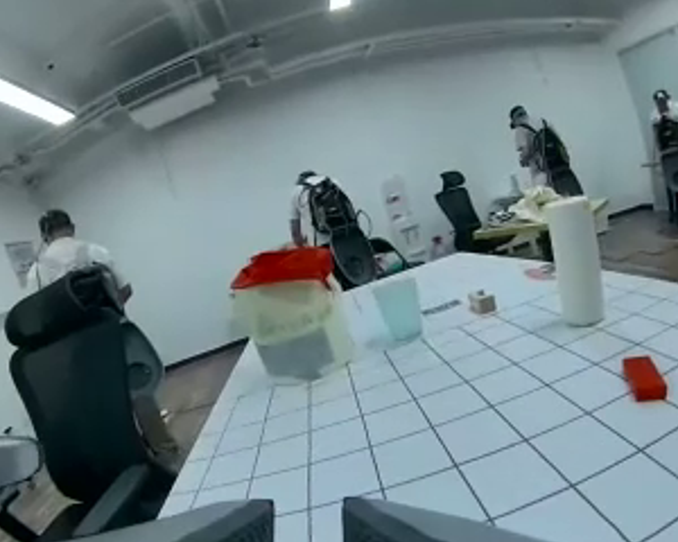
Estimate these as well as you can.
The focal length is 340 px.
Seen from the camera, the spot at pixel (154, 202) lies at a depth of 3.88 m.
Seen from the camera, the spot at pixel (435, 134) lies at a depth of 4.10 m.
Seen from the camera, the spot at pixel (426, 398) lies at a depth of 0.39 m.
